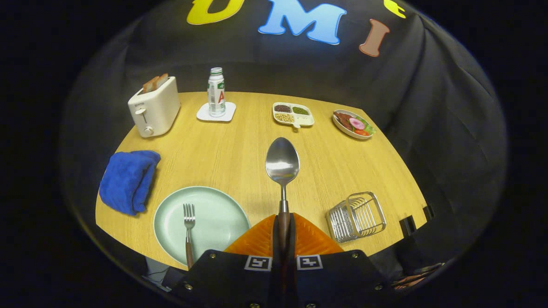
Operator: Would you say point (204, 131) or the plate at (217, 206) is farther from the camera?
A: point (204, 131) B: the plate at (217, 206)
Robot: A: point (204, 131)
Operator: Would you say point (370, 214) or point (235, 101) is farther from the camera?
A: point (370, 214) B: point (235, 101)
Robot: B: point (235, 101)
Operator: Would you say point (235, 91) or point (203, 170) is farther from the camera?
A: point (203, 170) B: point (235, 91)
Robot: B: point (235, 91)
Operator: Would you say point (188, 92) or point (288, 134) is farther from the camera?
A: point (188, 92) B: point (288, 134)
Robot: A: point (188, 92)
